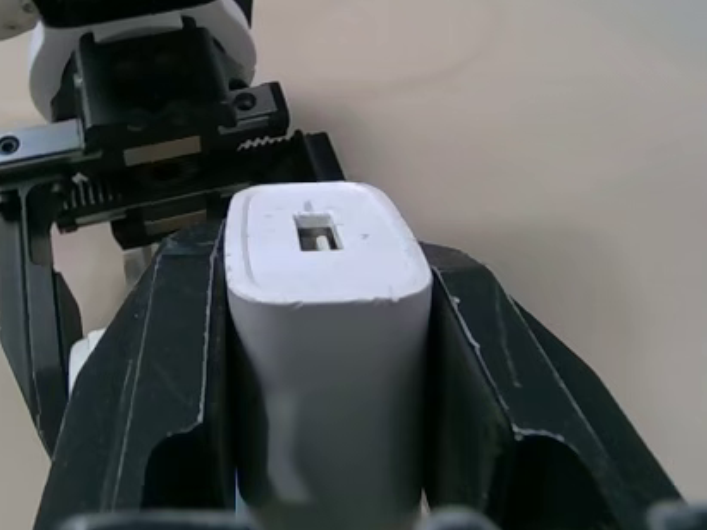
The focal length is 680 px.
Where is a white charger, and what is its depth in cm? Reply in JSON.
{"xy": [324, 264], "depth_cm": 7.3}
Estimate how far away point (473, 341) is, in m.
0.067
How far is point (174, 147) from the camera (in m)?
0.160
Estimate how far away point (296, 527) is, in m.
0.074
